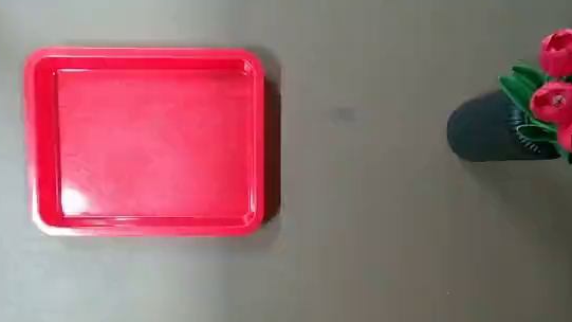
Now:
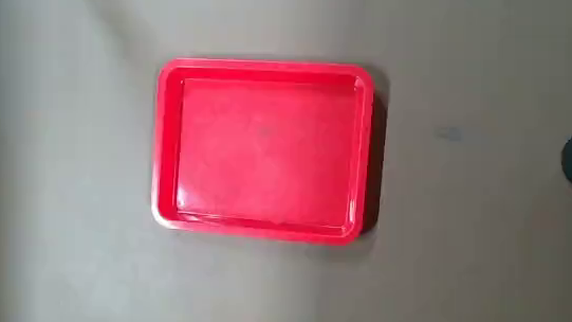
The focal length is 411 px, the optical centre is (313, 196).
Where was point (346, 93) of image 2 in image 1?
[237, 80]
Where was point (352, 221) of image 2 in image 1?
[253, 210]
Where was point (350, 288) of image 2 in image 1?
[259, 277]
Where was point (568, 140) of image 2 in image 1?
[450, 115]
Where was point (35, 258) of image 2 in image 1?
out of view
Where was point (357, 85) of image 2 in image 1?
[247, 70]
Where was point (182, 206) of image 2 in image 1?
[69, 210]
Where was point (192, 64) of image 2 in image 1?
[63, 53]
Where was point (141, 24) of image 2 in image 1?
out of view
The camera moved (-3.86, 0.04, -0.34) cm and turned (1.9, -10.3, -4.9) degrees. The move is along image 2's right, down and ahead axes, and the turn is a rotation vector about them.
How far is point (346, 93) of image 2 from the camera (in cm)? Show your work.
Match in image 1: (237, 80)
Lens distortion: small
Without the rotation = (237, 80) rotated by (-1.9, 10.3, 4.9) degrees = (321, 93)
Shift in x = 321 - 346 = -25 px
Pixels from centre = 321 - 313 = 8 px
Depth = (focal length * move right - pixels from centre * move ahead) / shift = (411 * (-3.86) - 8 * (-0.34)) / (-25) = (-1586.46 - (-2.72)) / (-25) = -1583.74 / (-25) = 63.3 cm
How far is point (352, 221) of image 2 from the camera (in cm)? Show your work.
Match in image 1: (253, 210)
Lens distortion: small
Without the rotation = (253, 210) rotated by (-1.9, 10.3, 4.9) degrees = (326, 221)
Shift in x = 326 - 352 = -26 px
Pixels from centre = 326 - 313 = 13 px
Depth = (focal length * move right - pixels from centre * move ahead) / shift = (411 * (-3.86) - 13 * (-0.34)) / (-26) = (-1586.46 - (-4.42)) / (-26) = -1582.04 / (-26) = 60.8 cm
